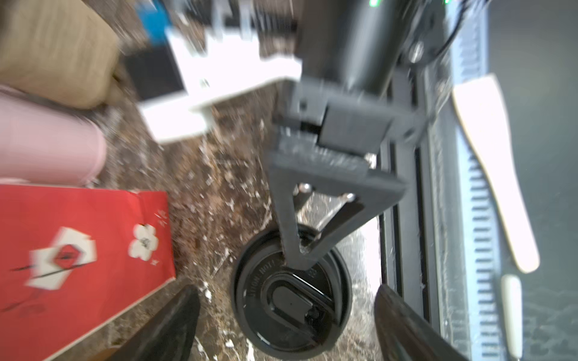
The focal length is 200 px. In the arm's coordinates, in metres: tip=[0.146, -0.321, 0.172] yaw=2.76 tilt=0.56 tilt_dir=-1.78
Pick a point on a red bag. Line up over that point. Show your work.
Red bag: at (78, 250)
Spot straight below the gripper: (292, 268)
Error right in the image ≈ -0.165 m
Error up in the image ≈ 0.005 m
Image right, in the arm's axes = (cos(yaw), sin(yaw)) = (cos(2.76), sin(2.76)) = (-0.928, 0.372)
Image up, in the arm's axes = (-sin(yaw), cos(yaw)) = (-0.372, -0.928)
Move = error right * image right + error up * image up = -0.165 * (-0.928, 0.372) + 0.005 * (-0.372, -0.928) = (0.151, -0.066) m
Goal = tip + move = (0.146, -0.321) + (0.151, -0.066) = (0.297, -0.387) m
Distance to move = sqrt(0.151^2 + (-0.066)^2) = 0.165 m
Lined up already (within 0.02 m)? 0.165 >= 0.02, so no
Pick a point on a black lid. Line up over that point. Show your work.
Black lid: at (292, 312)
Spot straight below the gripper: (292, 268)
Error right in the image ≈ -0.001 m
Error up in the image ≈ -0.027 m
Image right, in the arm's axes = (cos(yaw), sin(yaw)) = (cos(2.76), sin(2.76)) = (-0.928, 0.372)
Image up, in the arm's axes = (-sin(yaw), cos(yaw)) = (-0.372, -0.928)
Move = error right * image right + error up * image up = -0.001 * (-0.928, 0.372) + (-0.027) * (-0.372, -0.928) = (0.011, 0.025) m
Goal = tip + move = (0.146, -0.321) + (0.011, 0.025) = (0.157, -0.296) m
Distance to move = sqrt(0.011^2 + 0.025^2) = 0.027 m
Lined up already (within 0.02 m)? 0.027 >= 0.02, so no
